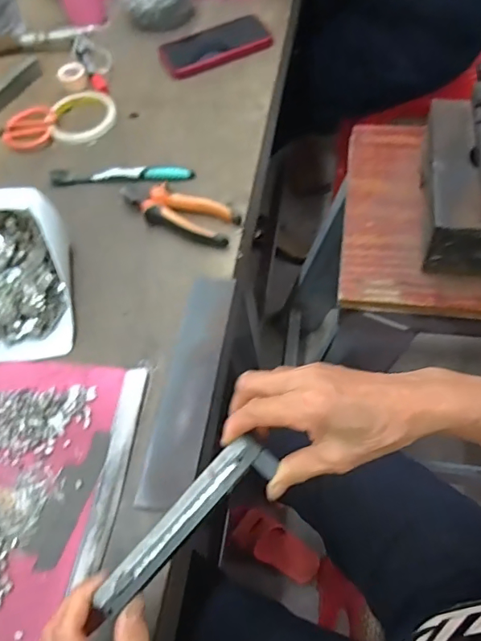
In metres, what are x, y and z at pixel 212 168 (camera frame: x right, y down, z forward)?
(-0.035, -0.196, 0.647)

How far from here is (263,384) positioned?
33.1 centimetres

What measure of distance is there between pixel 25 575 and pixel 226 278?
337 millimetres

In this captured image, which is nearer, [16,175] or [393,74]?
[16,175]

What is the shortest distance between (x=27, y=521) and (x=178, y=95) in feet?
1.956

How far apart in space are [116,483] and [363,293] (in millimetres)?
338

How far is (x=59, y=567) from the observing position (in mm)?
407

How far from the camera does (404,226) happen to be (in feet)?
1.965

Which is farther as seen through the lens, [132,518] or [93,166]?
[93,166]

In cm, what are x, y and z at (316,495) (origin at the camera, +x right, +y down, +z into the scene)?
(8.3, 19.1, 51.9)

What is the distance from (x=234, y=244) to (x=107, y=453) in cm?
26.8

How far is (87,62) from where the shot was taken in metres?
0.772

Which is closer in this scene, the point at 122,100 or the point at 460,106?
the point at 460,106

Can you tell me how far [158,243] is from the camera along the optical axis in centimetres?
58.2

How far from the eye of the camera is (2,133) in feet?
2.336

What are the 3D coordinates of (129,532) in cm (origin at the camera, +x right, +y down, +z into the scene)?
(-9.7, 18.5, 42.5)

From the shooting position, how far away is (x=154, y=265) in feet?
1.871

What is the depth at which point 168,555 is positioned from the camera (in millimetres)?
330

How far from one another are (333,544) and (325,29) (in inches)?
45.08

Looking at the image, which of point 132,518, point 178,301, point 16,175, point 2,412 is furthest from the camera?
point 16,175

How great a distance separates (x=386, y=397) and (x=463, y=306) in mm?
291

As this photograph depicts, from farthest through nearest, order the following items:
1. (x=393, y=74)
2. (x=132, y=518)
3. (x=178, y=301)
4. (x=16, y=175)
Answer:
1. (x=393, y=74)
2. (x=16, y=175)
3. (x=178, y=301)
4. (x=132, y=518)

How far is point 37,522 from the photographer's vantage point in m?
0.429
